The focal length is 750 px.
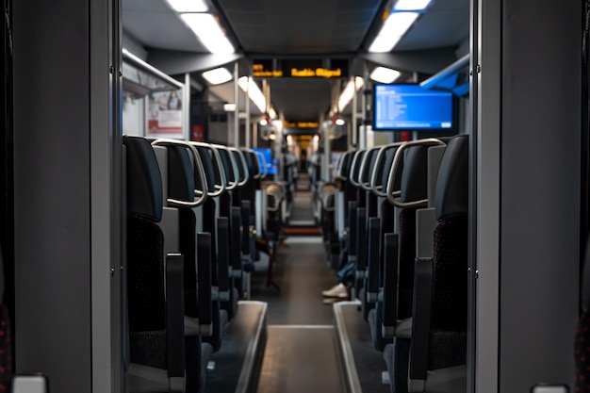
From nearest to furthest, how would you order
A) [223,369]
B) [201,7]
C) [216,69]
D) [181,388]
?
[181,388] → [223,369] → [201,7] → [216,69]

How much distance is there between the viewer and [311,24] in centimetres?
855

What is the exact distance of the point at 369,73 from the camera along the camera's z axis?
37.4 feet

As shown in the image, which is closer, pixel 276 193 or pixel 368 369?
pixel 368 369

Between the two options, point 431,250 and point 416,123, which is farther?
point 416,123

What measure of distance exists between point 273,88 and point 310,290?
9.37 meters

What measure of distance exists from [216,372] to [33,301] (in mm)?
2320

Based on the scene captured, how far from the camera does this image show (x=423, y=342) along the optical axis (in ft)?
9.70

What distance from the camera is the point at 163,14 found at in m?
7.56

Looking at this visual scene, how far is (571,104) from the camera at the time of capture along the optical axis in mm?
2260

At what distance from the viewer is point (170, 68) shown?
9531 mm

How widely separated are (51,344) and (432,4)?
18.2ft

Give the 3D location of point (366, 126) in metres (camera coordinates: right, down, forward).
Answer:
(0.95, -0.93, 9.95)

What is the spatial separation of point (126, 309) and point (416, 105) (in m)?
5.42

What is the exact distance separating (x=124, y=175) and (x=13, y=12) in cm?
72

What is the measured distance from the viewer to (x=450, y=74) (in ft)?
18.4

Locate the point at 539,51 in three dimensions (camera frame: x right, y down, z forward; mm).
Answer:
(739, -438, 2254)

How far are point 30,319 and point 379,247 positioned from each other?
2.52 meters

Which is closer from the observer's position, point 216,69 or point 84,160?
point 84,160

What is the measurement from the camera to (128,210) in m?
2.82

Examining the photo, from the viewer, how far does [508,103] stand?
7.41 ft

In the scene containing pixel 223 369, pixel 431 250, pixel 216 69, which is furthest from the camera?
pixel 216 69

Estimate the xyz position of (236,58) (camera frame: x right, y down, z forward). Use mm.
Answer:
(-788, -1841, 9984)
